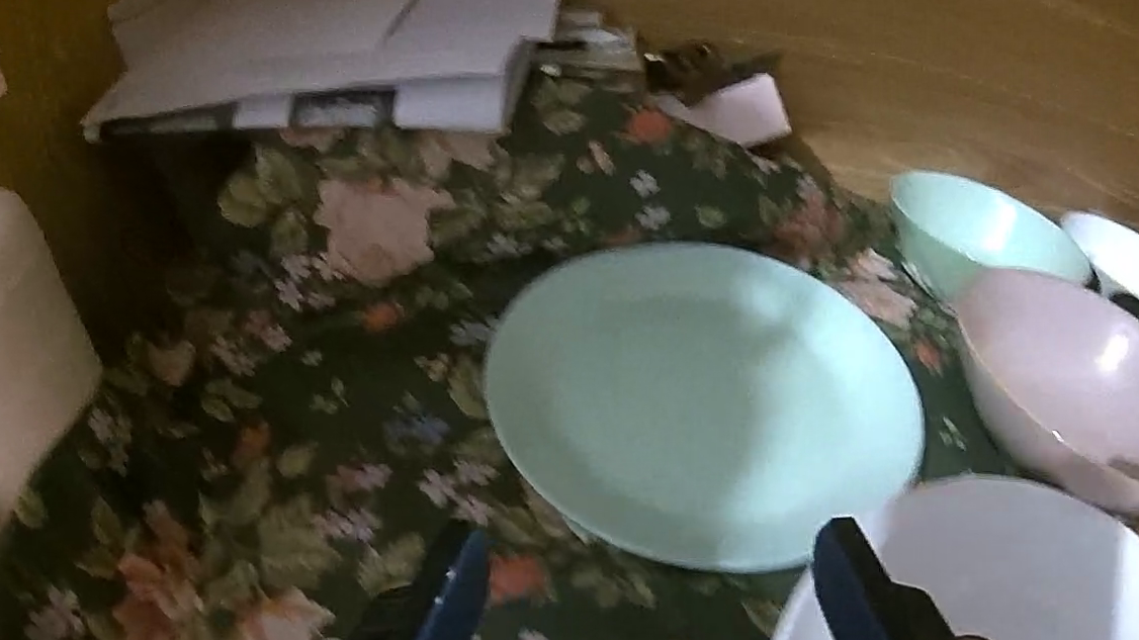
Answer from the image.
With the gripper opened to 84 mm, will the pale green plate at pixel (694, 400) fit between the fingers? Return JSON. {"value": false}
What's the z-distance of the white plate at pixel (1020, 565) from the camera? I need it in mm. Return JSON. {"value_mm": 187}
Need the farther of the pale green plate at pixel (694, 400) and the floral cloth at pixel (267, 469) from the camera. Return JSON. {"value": "pale green plate"}
